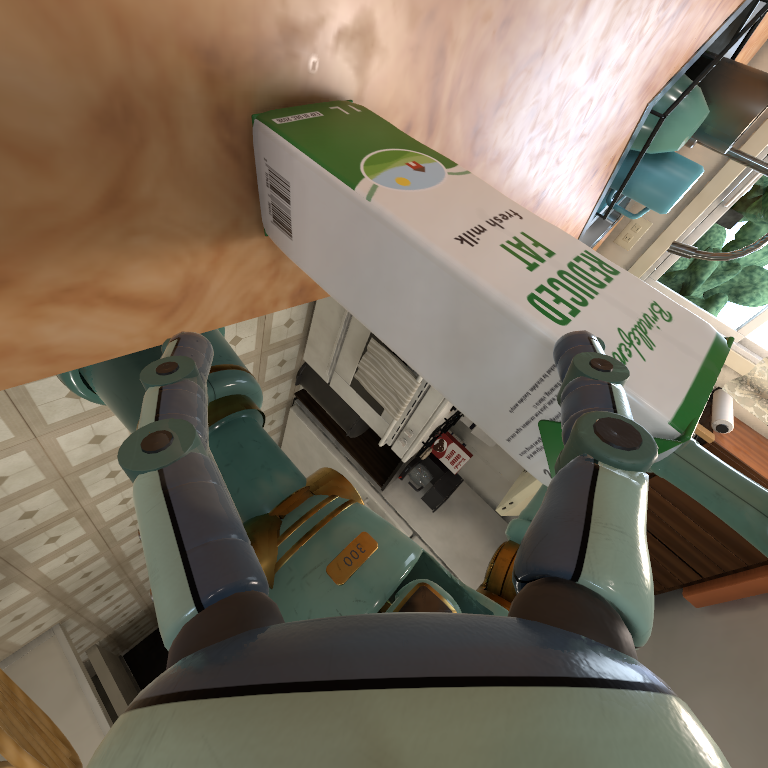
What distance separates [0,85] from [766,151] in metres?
1.73

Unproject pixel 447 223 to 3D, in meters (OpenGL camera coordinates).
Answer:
(0.026, 0.065, -0.142)

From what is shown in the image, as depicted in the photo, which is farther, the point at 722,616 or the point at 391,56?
the point at 722,616

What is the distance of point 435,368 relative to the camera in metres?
0.17

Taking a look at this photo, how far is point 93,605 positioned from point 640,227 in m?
3.81

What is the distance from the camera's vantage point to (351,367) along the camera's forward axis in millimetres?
1813

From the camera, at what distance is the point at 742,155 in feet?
2.93

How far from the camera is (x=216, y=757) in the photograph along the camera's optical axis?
0.92 inches

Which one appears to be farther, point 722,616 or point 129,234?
point 722,616

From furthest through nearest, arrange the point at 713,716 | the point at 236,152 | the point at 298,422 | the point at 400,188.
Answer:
the point at 298,422
the point at 713,716
the point at 236,152
the point at 400,188

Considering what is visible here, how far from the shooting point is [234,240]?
0.21 meters

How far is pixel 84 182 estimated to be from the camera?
14.2 cm

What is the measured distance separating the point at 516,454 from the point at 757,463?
1603mm

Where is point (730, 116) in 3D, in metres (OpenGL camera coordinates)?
(0.695, 0.537, -0.705)

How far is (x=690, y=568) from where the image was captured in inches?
54.81

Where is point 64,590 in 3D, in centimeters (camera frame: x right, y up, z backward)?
(-185.4, -119.8, -203.8)

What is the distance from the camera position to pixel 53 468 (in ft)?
4.57

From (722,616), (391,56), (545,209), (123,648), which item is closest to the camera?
(391,56)

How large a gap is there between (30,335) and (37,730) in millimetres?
1681

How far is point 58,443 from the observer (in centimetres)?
133.0

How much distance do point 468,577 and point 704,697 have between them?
3.312ft

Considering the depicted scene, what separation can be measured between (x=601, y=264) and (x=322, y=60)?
6.60 inches

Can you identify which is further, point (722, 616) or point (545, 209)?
point (722, 616)
